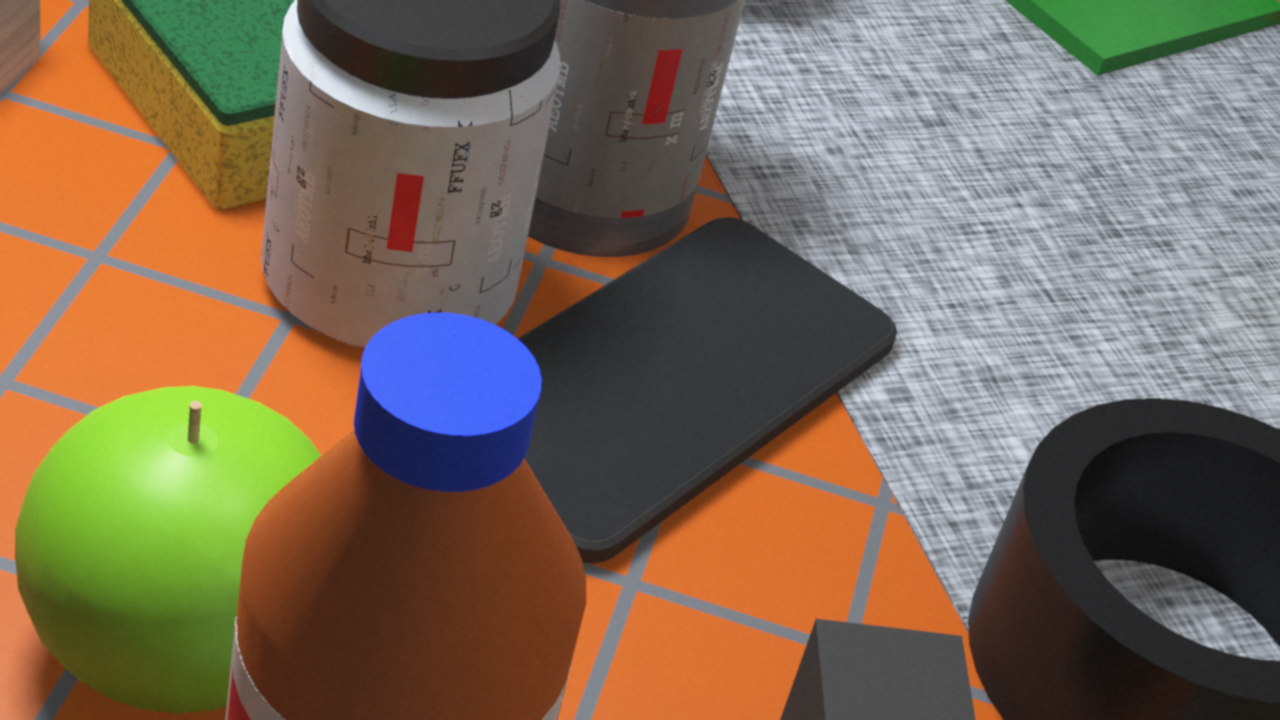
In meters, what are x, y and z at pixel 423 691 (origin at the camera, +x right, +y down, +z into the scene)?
(-0.037, 0.056, 0.377)

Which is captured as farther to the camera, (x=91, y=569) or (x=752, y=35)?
(x=752, y=35)

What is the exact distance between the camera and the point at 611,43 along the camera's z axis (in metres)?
0.61

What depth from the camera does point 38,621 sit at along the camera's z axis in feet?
1.57

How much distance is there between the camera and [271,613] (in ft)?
1.26

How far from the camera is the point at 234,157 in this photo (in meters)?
0.63

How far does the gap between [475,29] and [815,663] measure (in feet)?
0.59

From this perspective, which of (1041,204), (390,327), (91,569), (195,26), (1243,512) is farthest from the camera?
(1041,204)

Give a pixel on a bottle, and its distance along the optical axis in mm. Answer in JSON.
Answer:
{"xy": [415, 550], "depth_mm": 372}

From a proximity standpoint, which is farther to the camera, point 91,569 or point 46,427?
point 46,427

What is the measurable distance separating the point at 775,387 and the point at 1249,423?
0.416 feet

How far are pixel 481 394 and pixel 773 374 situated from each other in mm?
261

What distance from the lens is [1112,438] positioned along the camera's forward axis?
56.3 cm

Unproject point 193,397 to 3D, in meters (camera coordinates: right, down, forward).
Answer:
(-0.098, 0.008, 0.489)

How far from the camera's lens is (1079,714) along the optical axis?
52.8 centimetres

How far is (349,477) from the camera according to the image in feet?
1.24

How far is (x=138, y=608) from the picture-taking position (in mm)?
463

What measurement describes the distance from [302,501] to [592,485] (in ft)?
0.63
